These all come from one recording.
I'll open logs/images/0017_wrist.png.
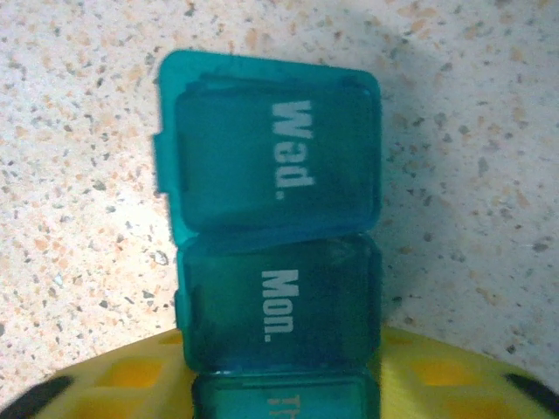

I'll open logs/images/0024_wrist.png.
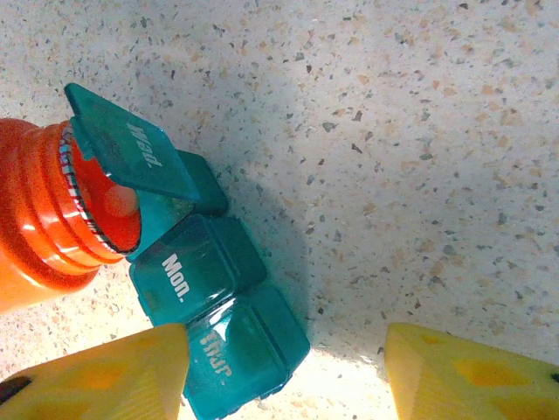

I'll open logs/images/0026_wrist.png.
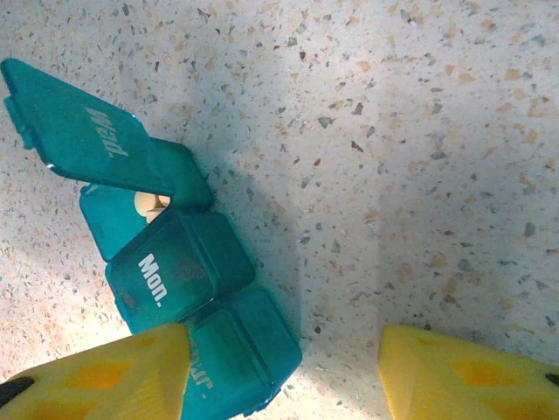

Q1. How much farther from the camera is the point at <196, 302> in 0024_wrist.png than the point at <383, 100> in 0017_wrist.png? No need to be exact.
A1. 1 inch

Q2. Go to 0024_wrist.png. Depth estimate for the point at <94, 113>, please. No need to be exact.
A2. 4 inches

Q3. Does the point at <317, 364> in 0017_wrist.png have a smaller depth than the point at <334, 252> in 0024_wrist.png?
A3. yes

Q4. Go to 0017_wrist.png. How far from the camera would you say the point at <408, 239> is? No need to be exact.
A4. 3 inches

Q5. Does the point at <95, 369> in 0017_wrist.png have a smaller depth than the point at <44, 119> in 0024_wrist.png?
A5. yes

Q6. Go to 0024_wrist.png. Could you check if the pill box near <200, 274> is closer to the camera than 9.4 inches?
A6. yes

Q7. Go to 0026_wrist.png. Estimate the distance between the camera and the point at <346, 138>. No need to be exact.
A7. 4 inches

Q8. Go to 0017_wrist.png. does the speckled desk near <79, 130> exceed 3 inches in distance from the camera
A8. yes

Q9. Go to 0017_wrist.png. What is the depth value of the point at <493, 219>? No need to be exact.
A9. 3 inches

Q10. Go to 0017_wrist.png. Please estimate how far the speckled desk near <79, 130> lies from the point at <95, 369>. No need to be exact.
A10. 3 inches

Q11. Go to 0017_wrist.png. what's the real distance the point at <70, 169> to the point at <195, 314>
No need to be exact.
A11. 3 inches

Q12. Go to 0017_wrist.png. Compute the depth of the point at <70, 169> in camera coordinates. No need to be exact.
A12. 4 inches

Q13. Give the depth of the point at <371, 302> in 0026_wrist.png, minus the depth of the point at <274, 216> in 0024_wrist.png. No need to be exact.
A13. -1 inch

